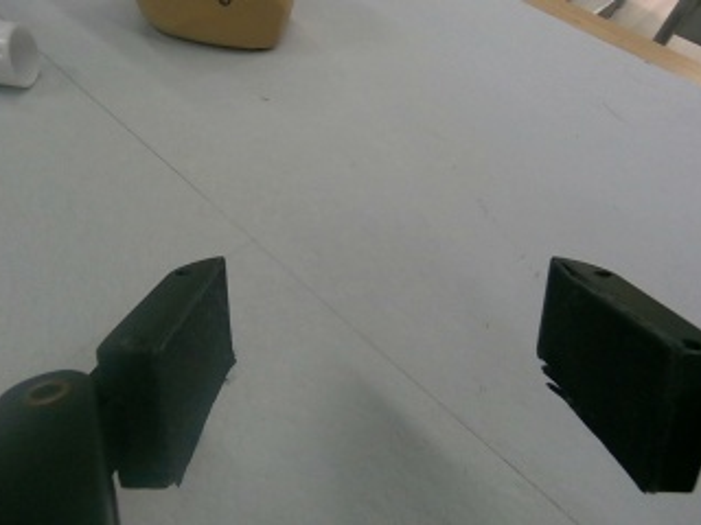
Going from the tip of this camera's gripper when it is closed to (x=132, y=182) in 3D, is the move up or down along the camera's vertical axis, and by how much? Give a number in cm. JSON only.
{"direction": "up", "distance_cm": 3.9}

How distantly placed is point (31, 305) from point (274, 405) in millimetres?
81

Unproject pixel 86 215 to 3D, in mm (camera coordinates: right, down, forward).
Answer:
(-94, -17, 167)

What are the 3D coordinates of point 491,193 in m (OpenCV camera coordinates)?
(0.062, -0.030, 0.210)

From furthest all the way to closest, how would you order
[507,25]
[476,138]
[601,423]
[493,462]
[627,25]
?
[627,25]
[507,25]
[476,138]
[493,462]
[601,423]

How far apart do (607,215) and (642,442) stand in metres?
0.165

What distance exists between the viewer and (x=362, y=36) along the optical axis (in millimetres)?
278

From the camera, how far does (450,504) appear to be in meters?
0.127

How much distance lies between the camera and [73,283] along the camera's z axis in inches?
5.88

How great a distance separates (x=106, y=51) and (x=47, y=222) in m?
0.115

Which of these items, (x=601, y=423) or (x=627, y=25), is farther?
(x=627, y=25)

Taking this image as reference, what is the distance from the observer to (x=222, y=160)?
194 mm

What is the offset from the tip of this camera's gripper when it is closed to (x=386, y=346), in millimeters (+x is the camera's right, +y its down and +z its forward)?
(5, 19, 41)

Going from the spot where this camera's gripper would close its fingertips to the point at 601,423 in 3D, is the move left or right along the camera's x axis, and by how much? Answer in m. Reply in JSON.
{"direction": "right", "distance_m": 0.037}

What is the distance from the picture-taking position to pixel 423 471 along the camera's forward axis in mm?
131

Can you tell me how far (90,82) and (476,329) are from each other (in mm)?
199

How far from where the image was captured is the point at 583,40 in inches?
12.81

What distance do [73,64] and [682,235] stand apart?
0.293m

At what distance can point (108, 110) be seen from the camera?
0.667 feet

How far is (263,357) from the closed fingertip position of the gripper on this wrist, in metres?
0.050

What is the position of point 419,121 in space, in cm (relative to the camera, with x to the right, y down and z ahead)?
(3.4, -7.0, 23.5)

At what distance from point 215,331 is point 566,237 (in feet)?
0.532

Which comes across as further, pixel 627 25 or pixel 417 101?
pixel 627 25

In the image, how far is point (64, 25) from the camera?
0.241 m

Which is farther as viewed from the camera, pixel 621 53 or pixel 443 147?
pixel 621 53

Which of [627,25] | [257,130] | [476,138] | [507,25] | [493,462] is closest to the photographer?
[493,462]

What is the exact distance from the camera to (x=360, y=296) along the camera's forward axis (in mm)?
164
